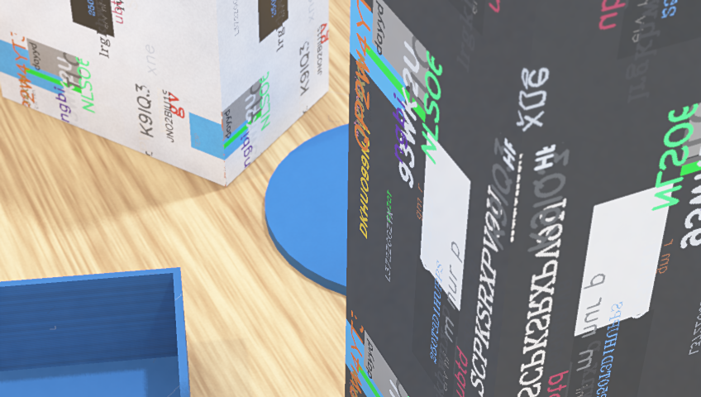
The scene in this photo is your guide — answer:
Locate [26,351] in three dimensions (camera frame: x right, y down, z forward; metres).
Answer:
(-0.091, 0.043, 0.414)

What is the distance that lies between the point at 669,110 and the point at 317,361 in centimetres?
17.3

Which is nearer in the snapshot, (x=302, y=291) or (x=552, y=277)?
(x=552, y=277)

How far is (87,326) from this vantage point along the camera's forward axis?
411mm

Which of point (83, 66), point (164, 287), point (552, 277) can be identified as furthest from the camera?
point (83, 66)

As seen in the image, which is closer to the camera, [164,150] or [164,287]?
[164,287]

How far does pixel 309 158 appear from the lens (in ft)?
1.617

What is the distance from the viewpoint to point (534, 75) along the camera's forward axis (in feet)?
0.852

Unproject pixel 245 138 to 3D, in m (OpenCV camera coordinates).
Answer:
(-0.035, -0.020, 0.486)

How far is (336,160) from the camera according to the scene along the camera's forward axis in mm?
492

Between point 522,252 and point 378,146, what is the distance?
2.35 inches

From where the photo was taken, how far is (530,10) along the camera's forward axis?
0.252 metres

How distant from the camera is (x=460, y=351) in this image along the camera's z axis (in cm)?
32.2

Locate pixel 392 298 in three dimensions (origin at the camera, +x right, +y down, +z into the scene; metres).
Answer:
(0.010, 0.024, 0.353)

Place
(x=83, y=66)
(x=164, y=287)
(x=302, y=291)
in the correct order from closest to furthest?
(x=164, y=287)
(x=302, y=291)
(x=83, y=66)

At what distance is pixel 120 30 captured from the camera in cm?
47.0

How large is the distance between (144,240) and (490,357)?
0.185 metres

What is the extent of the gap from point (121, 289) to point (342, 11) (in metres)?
0.202

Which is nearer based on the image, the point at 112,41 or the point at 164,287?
the point at 164,287

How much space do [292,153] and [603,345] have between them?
0.648ft

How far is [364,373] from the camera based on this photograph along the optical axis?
388mm

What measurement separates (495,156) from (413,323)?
0.076 m

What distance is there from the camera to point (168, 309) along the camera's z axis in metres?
0.411
